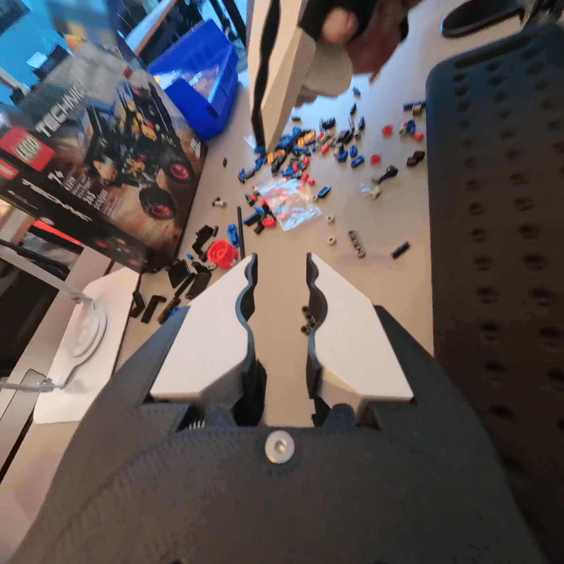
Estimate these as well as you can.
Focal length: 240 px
1. Find the difference in distance from the camera, the spot at x=136, y=40 versus the spot at x=46, y=121. (in inches) Return JSON.
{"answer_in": 67.0}
2. Along the viewing direction, how far away is the spot at x=112, y=125 (inches)? Return JSON.
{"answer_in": 11.5}
3. How far do you reckon the spot at x=273, y=350 is from the spot at x=437, y=61 (inches)? Return JSON.
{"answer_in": 14.5}
4. the spot at x=249, y=145 vs the spot at x=437, y=61, which is further away
Return JSON.
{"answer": "spot at x=249, y=145"}
5. Along the viewing direction, how far away is the spot at x=289, y=395 (inches)? Return JSON.
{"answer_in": 7.6}
6. Between the spot at x=289, y=395 and the spot at x=249, y=145, what's the distance (inches)? Return JSON.
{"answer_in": 14.9}
7. Find the depth of the spot at x=273, y=350. (in inches) Return JSON.
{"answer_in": 8.5}
